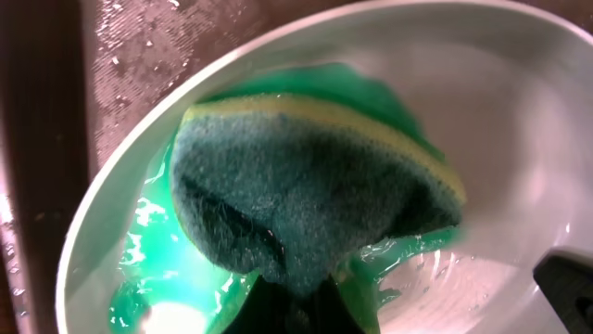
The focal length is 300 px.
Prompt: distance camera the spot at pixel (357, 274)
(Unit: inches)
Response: That's 4 in.

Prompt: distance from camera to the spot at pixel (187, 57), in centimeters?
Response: The depth is 7 cm.

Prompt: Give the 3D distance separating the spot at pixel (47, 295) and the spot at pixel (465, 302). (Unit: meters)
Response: My estimate is 0.16 m.

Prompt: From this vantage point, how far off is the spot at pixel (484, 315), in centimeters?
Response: 13 cm, roughly.

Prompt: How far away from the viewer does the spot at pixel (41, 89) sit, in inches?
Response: About 3 in from the camera.

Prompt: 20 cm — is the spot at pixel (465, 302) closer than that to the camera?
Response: Yes.

